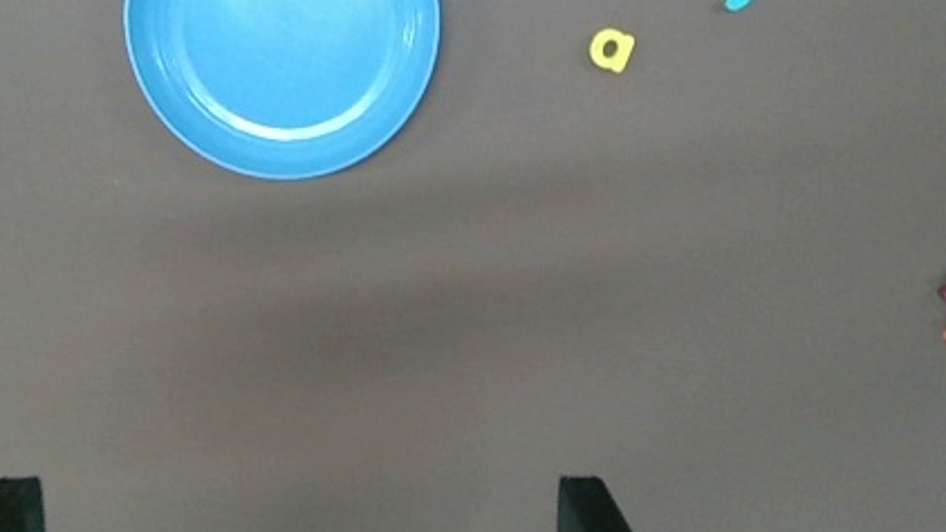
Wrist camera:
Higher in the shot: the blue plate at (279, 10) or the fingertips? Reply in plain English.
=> The blue plate at (279, 10) is higher in the shot.
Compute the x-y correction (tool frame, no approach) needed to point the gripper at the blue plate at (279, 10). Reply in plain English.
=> 41 millimetres left and 127 millimetres up to line up with the blue plate at (279, 10).
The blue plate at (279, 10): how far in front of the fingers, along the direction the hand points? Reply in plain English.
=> 404 millimetres or so.
